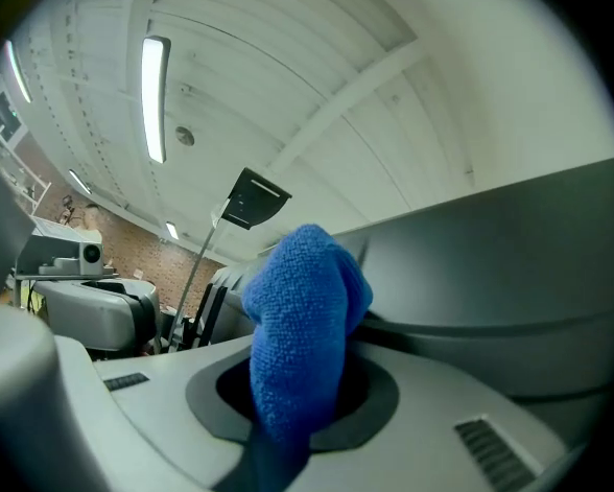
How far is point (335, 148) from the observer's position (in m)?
1.179

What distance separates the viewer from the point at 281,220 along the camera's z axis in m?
2.399

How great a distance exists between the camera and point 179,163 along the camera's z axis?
1.535 metres

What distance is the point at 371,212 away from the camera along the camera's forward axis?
1784 mm

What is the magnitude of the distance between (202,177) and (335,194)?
1.744 metres

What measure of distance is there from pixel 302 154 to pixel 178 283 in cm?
438.9

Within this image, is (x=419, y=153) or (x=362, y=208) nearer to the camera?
(x=419, y=153)

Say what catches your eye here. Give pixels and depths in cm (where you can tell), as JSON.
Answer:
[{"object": "cloth", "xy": [302, 329], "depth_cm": 5.5}, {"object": "screen", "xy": [505, 257]}]

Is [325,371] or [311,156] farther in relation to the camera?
[311,156]

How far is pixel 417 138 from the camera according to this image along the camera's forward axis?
894mm

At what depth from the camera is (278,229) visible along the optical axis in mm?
2665

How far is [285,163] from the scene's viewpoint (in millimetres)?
1358

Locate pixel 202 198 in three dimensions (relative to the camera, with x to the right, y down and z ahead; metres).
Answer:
(-1.722, -0.795, 2.223)

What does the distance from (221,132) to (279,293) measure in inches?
67.49

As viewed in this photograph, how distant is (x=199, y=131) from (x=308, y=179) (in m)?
1.200

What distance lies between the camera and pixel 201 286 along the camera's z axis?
3739 mm

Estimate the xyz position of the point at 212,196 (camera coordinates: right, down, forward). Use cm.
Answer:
(-144.9, -77.3, 212.7)

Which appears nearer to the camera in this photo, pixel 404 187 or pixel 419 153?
pixel 419 153
